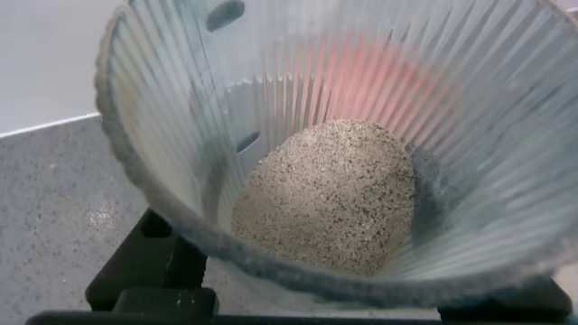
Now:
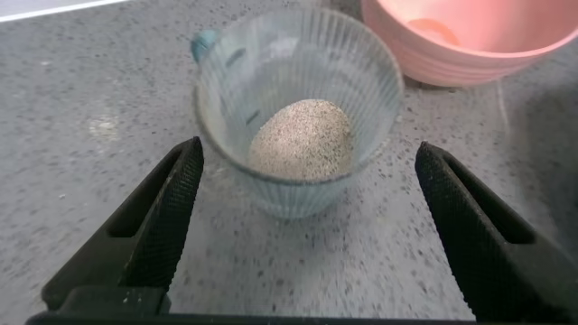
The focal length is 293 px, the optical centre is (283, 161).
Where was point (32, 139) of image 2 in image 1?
[39, 232]
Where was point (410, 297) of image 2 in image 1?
out of view
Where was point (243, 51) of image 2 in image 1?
moved
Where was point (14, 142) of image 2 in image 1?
[24, 236]
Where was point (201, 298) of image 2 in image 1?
out of view
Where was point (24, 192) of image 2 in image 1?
[30, 280]
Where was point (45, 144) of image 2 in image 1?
[51, 236]
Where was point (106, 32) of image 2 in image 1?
[104, 136]
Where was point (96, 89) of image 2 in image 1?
[95, 185]
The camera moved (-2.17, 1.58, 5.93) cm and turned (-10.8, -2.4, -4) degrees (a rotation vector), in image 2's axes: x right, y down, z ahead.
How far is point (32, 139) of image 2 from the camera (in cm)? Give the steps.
Match in image 1: (39, 232)
Lens distortion: small
With the camera's turn undone = (39, 232) rotated by (10.8, 2.4, 4) degrees = (62, 158)
Disparity in x = 62 − 32 = 30 px
Pixels from centre = 62 − 283 = -221 px
Depth = (focal length × move right − pixels from centre × move ahead) / disparity = (293 × (-2.17) − (-221) × 5.93) / 30 = (-635.81 − (-1310.53)) / 30 = 674.72 / 30 = 22.5 cm
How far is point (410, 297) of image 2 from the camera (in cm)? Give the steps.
Match in image 1: out of view, so can't triangulate
Depth by eye ≈ 18.4 cm
